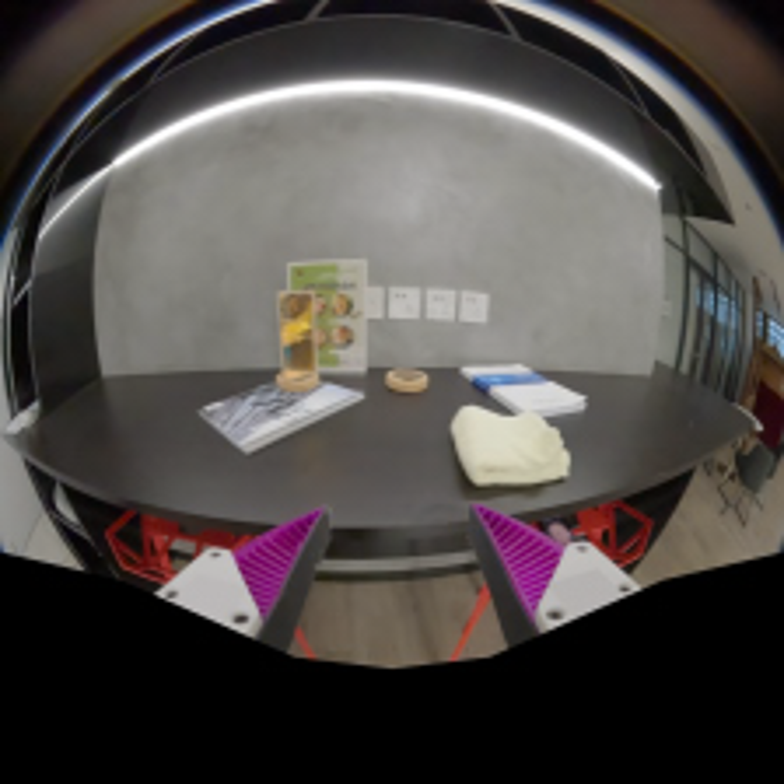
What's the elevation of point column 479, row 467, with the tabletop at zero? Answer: ~3.0 centimeters
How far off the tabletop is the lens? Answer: ~27.3 centimeters
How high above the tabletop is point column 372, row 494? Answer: ~0.0 centimeters
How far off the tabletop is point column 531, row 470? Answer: ~2.2 centimeters
